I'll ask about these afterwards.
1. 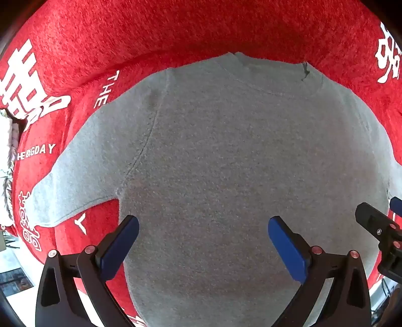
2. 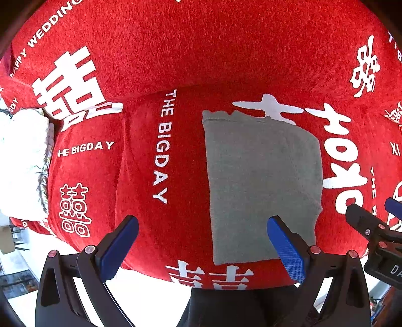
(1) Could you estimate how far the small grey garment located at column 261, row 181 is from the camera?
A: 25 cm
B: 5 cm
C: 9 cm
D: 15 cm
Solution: A
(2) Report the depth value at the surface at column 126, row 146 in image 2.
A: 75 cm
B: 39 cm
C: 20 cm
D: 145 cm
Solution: B
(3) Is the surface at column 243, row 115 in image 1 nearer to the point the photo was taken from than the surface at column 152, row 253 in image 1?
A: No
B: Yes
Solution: A
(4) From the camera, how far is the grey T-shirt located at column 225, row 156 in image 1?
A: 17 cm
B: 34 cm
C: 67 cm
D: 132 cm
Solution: A
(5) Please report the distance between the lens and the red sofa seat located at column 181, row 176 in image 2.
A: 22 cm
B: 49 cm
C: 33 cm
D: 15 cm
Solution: C
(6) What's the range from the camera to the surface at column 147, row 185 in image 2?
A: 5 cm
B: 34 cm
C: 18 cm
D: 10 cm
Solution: B
